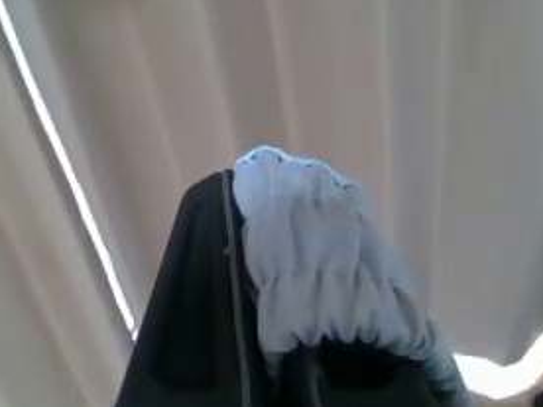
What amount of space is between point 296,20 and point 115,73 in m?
0.208

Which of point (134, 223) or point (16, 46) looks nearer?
point (16, 46)

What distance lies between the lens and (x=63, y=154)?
0.735 meters

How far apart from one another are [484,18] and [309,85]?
0.208m

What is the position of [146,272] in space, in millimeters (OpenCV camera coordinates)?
(-173, 94, 868)

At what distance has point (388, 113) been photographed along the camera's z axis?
2.601 feet

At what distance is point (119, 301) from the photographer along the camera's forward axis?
0.882 metres

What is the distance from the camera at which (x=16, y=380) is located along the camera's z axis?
3.097 feet

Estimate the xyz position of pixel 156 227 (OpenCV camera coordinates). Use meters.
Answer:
(-0.153, 0.031, 0.840)

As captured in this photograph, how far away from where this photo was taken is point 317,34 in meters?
0.722

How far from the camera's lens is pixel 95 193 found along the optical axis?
777 millimetres

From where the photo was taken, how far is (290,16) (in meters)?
0.707

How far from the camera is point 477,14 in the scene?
75.2 centimetres

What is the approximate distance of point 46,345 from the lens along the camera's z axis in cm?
93.7

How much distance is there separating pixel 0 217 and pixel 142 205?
0.186m

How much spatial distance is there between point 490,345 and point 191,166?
2.011ft

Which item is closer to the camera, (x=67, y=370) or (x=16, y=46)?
(x=16, y=46)

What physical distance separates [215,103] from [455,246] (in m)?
0.431

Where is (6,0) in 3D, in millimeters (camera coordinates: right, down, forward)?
(-266, -205, 621)

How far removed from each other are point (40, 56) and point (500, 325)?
81.3 cm
